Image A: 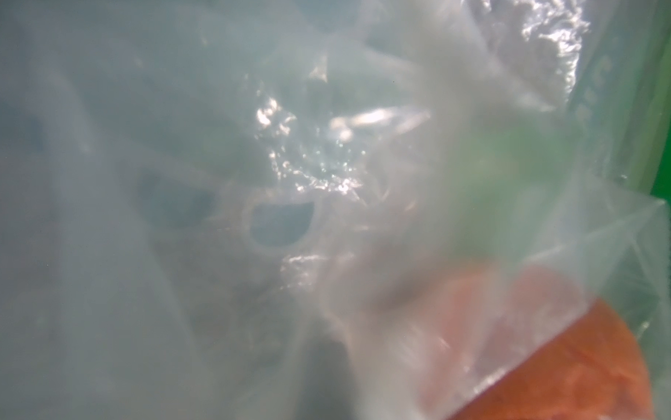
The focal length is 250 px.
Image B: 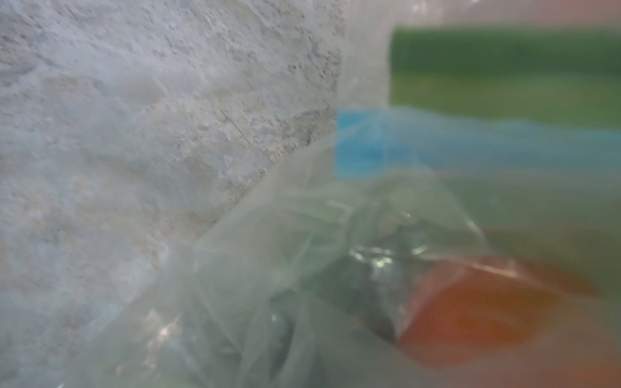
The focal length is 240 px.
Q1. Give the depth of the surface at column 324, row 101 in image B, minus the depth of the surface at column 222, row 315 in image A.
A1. 0.030 metres

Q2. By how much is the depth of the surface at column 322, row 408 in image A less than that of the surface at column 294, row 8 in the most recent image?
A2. 0.029 metres

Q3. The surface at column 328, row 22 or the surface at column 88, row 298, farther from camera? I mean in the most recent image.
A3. the surface at column 328, row 22

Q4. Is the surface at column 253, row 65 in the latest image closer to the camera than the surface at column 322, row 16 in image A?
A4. no

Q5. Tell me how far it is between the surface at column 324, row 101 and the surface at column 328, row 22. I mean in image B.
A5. 0.033 metres

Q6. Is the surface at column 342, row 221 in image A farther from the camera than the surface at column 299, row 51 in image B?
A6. no

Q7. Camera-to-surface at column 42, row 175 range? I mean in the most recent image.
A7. 0.079 metres

